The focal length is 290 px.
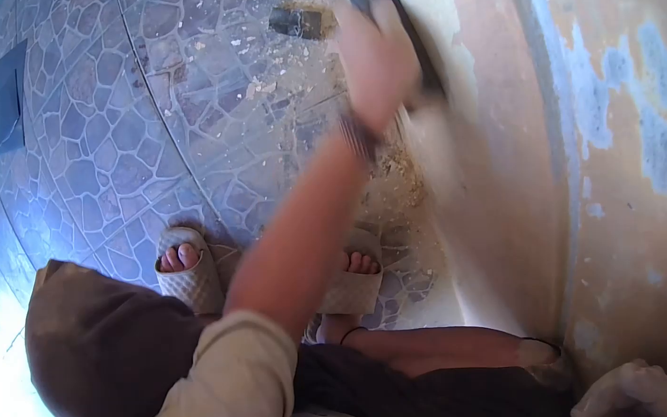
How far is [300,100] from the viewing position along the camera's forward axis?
0.375 metres

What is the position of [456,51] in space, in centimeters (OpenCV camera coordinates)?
(9.0, -12.2, 18.5)

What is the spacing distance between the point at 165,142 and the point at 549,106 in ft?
1.483

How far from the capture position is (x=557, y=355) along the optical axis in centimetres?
17.3

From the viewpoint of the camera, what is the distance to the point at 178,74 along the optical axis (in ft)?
1.108

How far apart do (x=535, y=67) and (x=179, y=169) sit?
437 millimetres

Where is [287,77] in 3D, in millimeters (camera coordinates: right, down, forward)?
(-66, -175, 360)

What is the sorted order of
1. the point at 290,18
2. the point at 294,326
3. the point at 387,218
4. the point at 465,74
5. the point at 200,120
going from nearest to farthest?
1. the point at 465,74
2. the point at 294,326
3. the point at 290,18
4. the point at 200,120
5. the point at 387,218

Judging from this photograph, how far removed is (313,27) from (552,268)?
0.374 m

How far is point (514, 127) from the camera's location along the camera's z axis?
0.163m

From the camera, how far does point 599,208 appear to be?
0.109m

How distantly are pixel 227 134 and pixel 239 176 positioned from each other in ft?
0.207

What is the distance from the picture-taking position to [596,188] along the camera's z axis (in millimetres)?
106

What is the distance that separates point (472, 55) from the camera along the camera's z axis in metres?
0.169

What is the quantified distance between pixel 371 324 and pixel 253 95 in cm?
46.7

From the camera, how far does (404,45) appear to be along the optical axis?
0.652 ft

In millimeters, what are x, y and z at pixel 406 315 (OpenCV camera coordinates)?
(145, 223, 559)

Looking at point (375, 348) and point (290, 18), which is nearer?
point (290, 18)

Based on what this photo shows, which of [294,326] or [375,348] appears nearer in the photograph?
[294,326]

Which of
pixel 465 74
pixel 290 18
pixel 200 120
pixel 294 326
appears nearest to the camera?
pixel 465 74

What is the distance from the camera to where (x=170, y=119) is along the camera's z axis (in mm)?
361

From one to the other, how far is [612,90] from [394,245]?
43.0 cm

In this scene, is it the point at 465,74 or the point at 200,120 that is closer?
the point at 465,74
